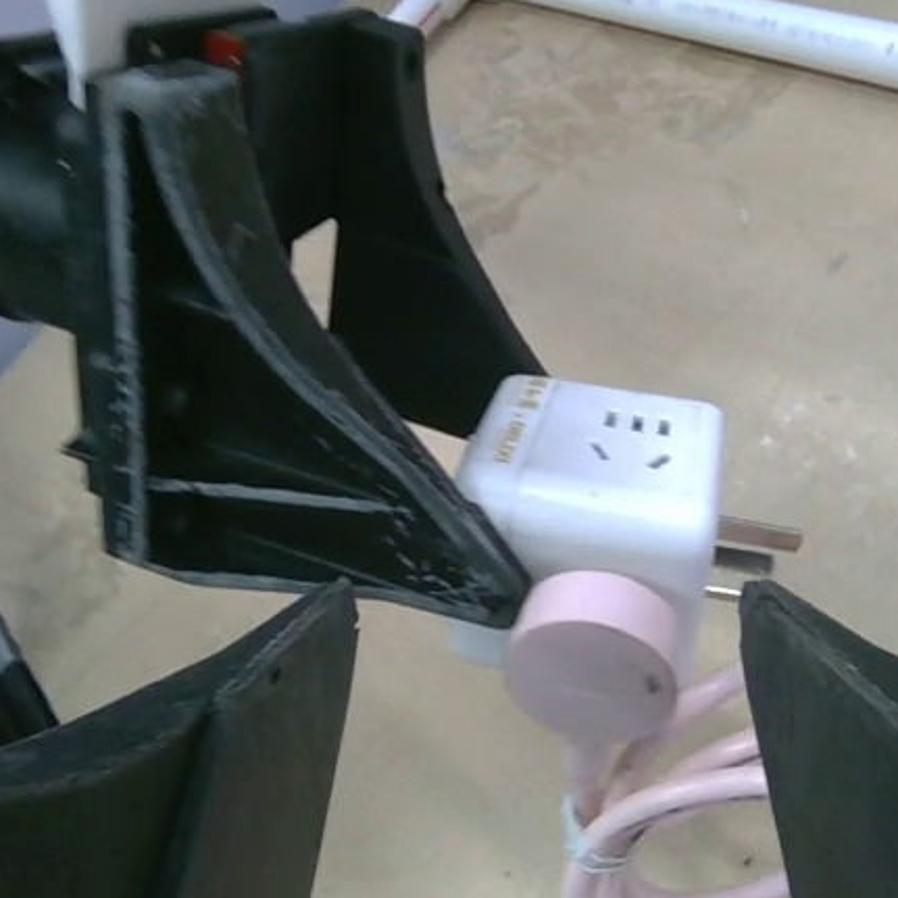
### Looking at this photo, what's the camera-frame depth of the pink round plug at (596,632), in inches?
7.0 in

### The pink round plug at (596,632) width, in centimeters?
3.4 cm

